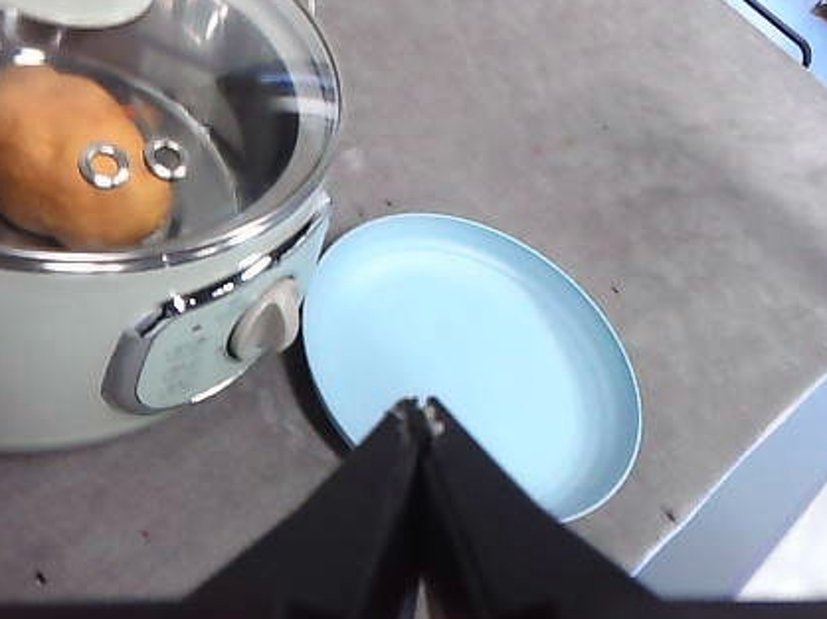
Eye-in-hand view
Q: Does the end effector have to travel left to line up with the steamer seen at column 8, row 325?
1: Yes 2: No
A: 1
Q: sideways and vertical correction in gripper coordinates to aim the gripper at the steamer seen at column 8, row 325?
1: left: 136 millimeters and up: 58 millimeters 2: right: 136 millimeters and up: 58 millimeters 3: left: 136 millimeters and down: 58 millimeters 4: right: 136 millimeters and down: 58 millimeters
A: 3
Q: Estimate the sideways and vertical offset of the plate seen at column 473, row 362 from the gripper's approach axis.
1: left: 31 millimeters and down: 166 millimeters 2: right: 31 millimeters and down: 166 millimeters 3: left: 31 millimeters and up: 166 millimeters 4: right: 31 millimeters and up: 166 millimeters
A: 2
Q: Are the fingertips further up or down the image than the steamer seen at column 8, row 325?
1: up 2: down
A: 2
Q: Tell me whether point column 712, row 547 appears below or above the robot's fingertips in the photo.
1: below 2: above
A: 1
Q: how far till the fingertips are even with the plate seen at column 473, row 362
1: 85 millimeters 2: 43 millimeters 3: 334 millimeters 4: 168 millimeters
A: 3
